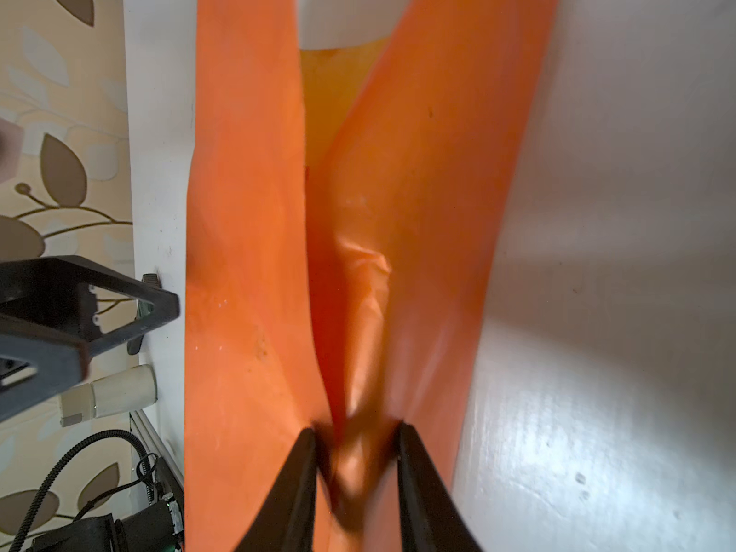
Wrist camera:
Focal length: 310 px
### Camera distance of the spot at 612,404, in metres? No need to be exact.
0.11

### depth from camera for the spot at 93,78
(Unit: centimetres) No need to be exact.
51

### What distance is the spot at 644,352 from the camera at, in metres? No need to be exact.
0.10

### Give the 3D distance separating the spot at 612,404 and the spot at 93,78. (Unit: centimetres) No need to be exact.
78

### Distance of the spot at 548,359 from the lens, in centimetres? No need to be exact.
12

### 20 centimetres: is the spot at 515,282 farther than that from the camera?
no

